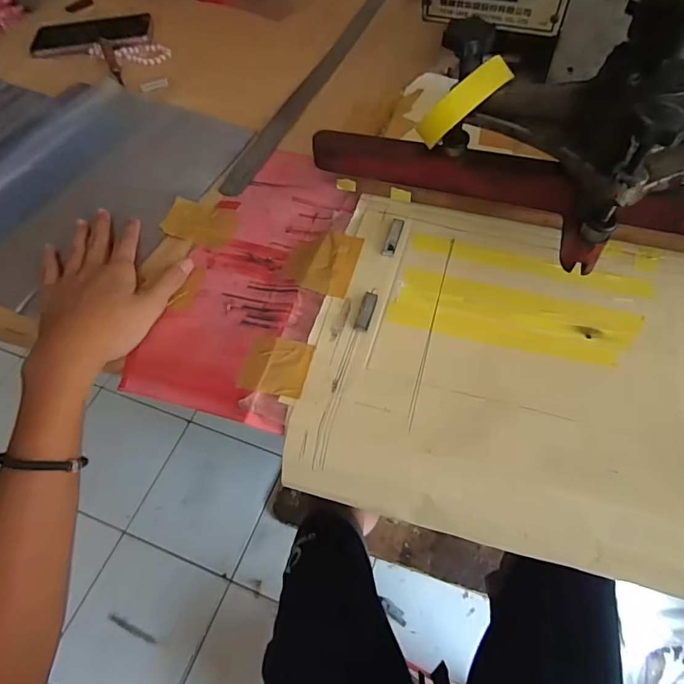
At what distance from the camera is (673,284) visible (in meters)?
0.39

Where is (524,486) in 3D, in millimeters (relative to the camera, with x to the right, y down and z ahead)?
(133, 102, 333)

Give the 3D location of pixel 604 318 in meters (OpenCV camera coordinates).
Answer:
(0.225, -0.022, 0.379)

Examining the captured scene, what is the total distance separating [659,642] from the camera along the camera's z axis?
1.00 meters

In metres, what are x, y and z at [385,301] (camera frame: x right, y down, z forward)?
(0.039, -0.037, 0.398)

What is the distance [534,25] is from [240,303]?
1.494 feet

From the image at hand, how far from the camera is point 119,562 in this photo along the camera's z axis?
115.4cm

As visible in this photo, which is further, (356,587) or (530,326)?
(356,587)

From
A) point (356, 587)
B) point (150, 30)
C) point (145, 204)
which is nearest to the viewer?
point (145, 204)

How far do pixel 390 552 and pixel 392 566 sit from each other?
30 millimetres

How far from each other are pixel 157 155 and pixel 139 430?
84.7 cm

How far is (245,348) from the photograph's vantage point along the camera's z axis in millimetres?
385

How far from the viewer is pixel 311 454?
35.5cm

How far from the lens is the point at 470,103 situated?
0.33m

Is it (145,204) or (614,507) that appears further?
(145,204)

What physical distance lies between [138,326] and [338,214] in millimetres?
211

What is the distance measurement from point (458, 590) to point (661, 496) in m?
0.86

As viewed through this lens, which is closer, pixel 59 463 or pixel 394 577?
pixel 59 463

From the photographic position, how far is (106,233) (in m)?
0.45

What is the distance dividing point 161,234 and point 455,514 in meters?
0.37

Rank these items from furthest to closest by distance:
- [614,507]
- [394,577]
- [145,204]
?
1. [394,577]
2. [145,204]
3. [614,507]

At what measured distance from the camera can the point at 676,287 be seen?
38.5 cm

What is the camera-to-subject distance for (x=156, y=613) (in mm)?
1111
